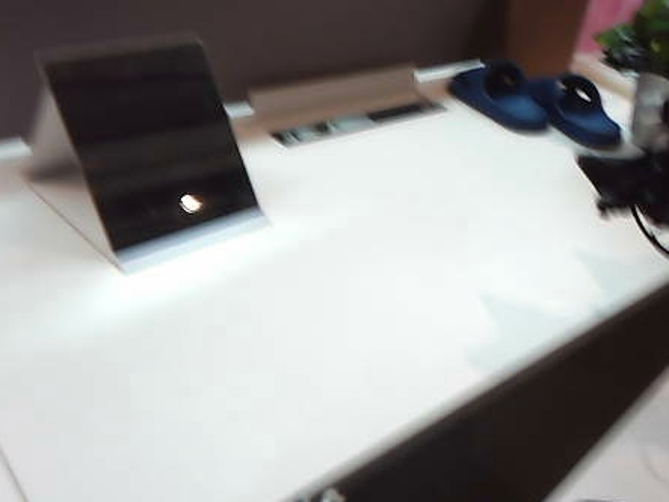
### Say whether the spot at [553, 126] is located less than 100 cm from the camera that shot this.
No.

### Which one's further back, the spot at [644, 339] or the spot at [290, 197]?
The spot at [290, 197] is the more distant one.

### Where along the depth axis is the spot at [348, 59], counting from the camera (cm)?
125.5 cm or so.

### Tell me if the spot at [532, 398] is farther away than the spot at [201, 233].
No.

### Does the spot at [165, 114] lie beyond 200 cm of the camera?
No.

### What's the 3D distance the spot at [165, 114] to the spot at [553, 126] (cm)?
Straight line: 75.4 cm.

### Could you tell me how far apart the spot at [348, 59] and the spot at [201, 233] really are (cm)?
Just about 56.2 cm.

